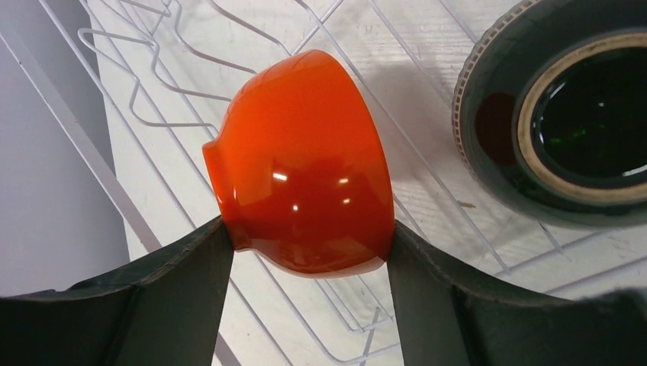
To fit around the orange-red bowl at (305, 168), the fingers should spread 6 cm.
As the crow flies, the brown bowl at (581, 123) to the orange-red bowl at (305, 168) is 9 cm.
